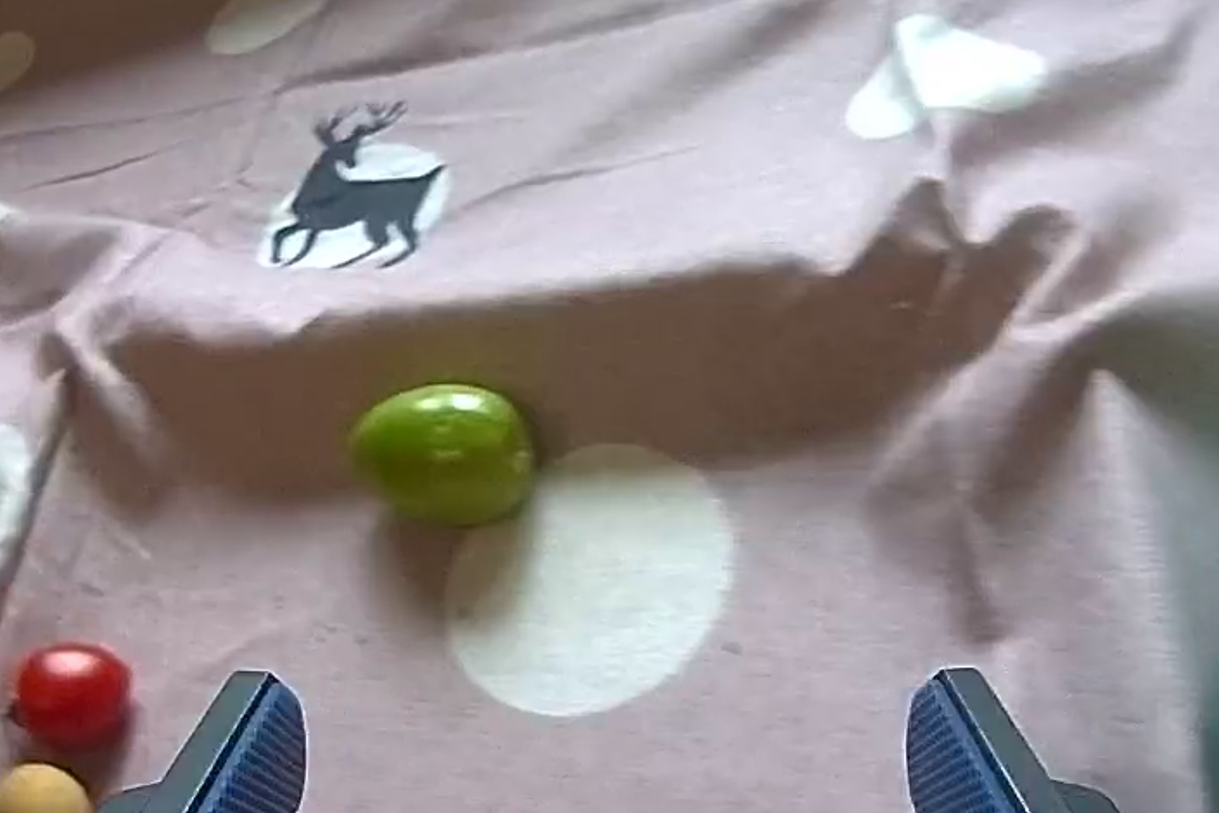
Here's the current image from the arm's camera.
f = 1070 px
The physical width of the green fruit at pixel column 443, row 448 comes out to 45 millimetres.
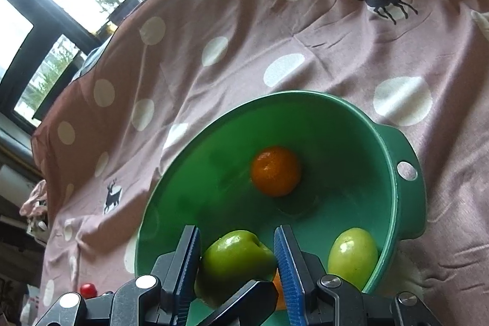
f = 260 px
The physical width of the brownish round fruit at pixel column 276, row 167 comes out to 44 millimetres.
